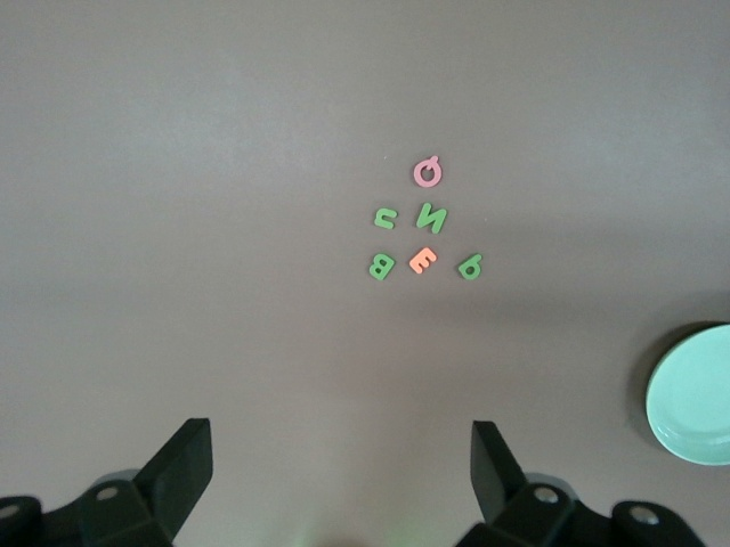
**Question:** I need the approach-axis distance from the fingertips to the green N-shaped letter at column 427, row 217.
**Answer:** Roughly 15.6in

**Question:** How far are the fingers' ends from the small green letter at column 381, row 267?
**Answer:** Roughly 16.2in

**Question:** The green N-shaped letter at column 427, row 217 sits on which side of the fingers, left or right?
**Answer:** Right

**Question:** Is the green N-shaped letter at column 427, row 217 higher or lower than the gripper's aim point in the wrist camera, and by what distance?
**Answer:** Up by 4.1in

